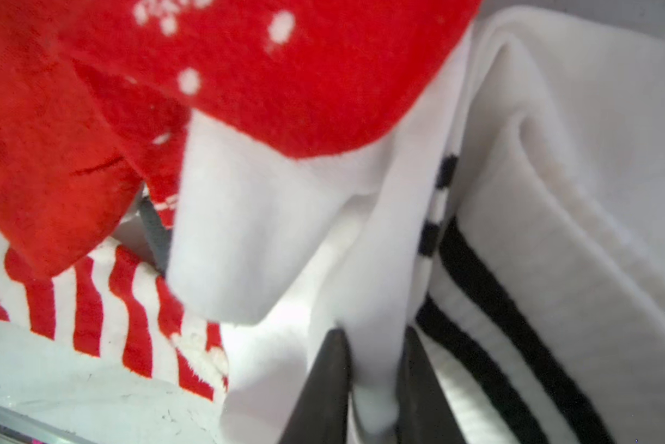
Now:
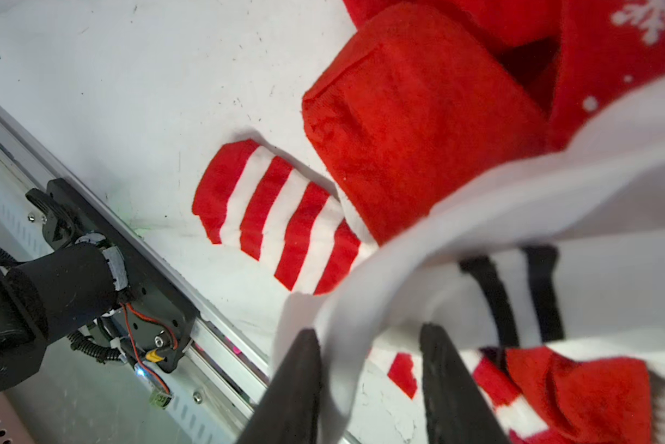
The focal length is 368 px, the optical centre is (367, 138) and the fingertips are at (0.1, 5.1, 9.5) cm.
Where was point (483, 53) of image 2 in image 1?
out of view
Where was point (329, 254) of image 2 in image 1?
[74, 275]
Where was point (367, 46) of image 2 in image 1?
out of view
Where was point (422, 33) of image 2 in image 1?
out of view
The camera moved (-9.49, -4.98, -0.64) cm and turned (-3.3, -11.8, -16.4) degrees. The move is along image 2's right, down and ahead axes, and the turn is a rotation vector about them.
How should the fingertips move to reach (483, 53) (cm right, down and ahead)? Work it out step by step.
Same point in image 1: out of view, so can't triangulate
Depth ≈ 13.4 cm
Right of the camera ≈ 4.2 cm
Down from the camera ≈ -2.9 cm
Offset = (right, down, depth) − fingertips = (4.2, -2.9, 13.4) − (0.1, 5.1, 9.5) = (4.1, -8.0, 3.9) cm
Would the fingertips close on that exact spot? no
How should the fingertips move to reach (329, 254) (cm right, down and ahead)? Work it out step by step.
Same point in image 1: (74, 275)
Lens distortion: small
Corrected for the turn = (74, 275) rotated by (3.3, 11.8, 16.4) degrees = (165, 170)
Disparity in x = 165 − 329 = -164 px
Pixels from centre = 165 − 367 = -202 px
Depth = (focal length × move right − pixels from centre × move ahead) / disparity = (368 × (-9.49) − (-202) × (-0.64)) / (-164) = (-3492.32 − 129.28) / (-164) = -3621.6 / (-164) = 22.1 cm
Right of the camera ≈ -2.3 cm
Down from the camera ≈ 6.5 cm
Offset = (right, down, depth) − fingertips = (-2.3, 6.5, 22.1) − (0.1, 5.1, 9.5) = (-2.4, 1.4, 12.6) cm
Would the fingertips close on that exact spot? no
